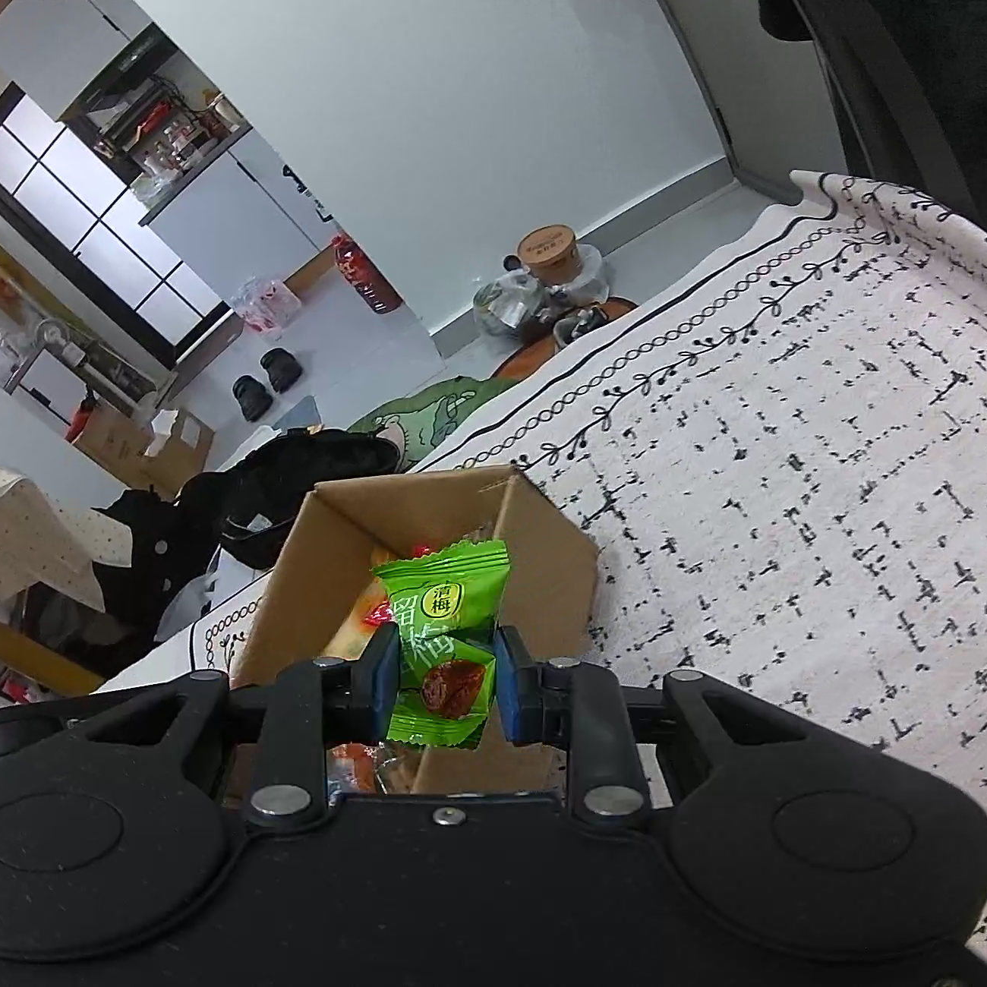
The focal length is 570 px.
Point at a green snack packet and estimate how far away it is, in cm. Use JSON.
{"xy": [447, 594], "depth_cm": 13.8}
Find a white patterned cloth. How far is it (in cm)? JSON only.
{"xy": [797, 454], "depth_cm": 25.5}
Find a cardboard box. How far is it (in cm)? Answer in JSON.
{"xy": [316, 581], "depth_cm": 33.5}
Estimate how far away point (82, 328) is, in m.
2.52
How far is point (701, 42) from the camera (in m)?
0.84
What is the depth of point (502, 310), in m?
1.14
